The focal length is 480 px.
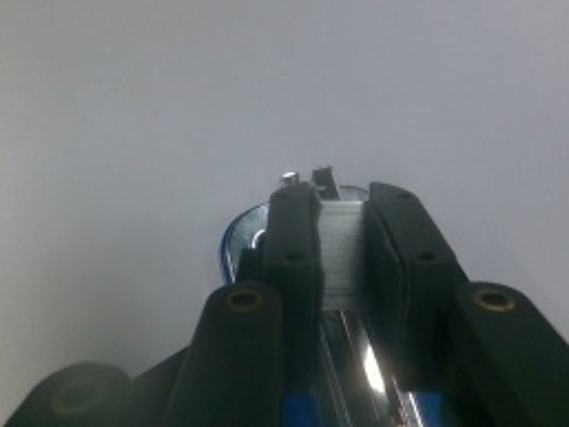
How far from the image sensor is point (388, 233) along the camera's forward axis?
0.09 metres

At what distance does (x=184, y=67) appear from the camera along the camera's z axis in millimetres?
195

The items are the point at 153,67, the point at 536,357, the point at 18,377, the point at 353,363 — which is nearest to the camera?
the point at 536,357

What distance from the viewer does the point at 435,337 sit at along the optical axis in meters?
0.07

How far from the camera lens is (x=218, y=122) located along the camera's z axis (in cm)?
18.4

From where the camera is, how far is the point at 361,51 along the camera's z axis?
7.75 inches

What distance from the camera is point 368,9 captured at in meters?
0.21

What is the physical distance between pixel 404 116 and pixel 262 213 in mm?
77

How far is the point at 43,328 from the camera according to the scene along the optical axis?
0.16 metres

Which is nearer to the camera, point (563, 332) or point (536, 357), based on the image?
point (536, 357)

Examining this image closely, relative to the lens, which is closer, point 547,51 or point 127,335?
point 127,335

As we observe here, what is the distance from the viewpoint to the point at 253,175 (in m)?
0.17

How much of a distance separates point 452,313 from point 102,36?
189mm

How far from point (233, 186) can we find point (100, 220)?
0.05m

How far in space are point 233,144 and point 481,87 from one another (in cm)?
10.2

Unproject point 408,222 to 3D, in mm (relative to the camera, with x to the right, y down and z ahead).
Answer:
(23, 2, 87)

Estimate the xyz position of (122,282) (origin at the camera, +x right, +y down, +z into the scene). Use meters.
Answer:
(-0.053, 0.022, 0.161)

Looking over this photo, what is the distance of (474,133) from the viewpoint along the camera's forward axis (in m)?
0.18

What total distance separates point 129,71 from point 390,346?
6.36 inches

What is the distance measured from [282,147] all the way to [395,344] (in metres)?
0.11

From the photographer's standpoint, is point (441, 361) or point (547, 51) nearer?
point (441, 361)

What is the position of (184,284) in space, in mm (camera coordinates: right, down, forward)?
(-33, 23, 160)

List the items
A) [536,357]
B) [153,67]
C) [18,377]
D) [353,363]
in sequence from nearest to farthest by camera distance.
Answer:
[536,357] < [353,363] < [18,377] < [153,67]
